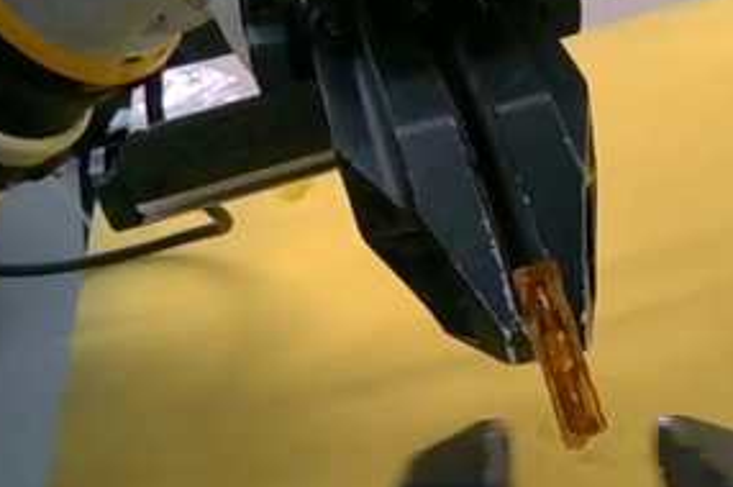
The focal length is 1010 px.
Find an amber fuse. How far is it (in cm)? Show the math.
Location: (557, 349)
Opposite edges: (531, 264), (587, 443)
Size in pixels = sqrt((587 - 531)^2 + (443 - 264)^2) = 188 px
Physical size: about 2.1 cm
Depth = focal length * physical size / size in pixels = 1010 * 2.1 / 188 = 11.3 cm
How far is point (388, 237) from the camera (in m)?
0.135
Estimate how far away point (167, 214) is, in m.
0.163
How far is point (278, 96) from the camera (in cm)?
16.2
